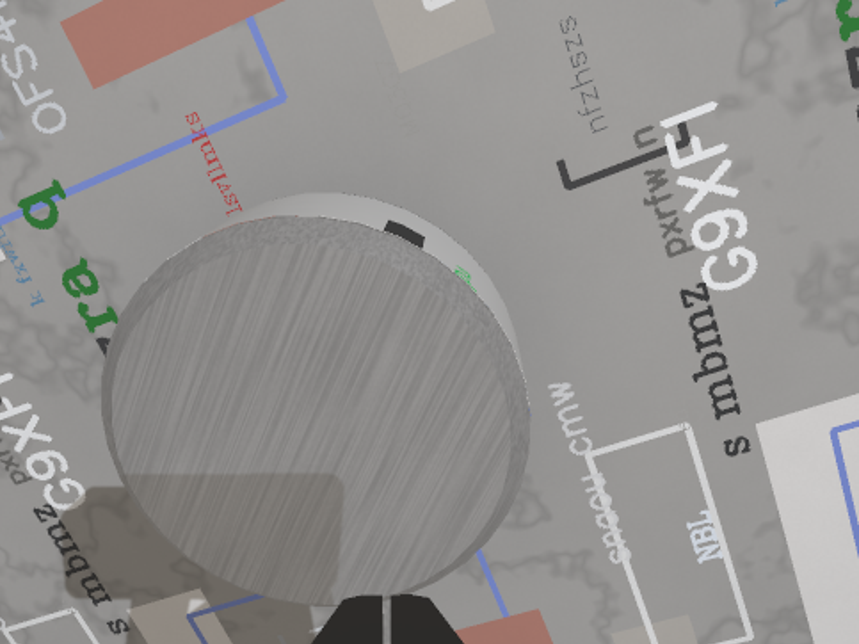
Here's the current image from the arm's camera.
> How much farther forward along the tool axis is the can near (319, 401) than the fingertips?
Projected onto the approach axis, the distance from the fingertips to the can near (319, 401) comes to 5.8 centimetres.
> Sideways move to line up with the can near (319, 401), please.
I need to move sideways to line up with the can near (319, 401), and the move is 1.2 centimetres left.
> To center the gripper's aim on the point at (344, 210), which vertical direction in the camera picture?
To face the point at (344, 210) head-on, the arm should shift in its camera frame up.
> Should the jaws be shifted right to match up with the point at (719, 504)?
Yes
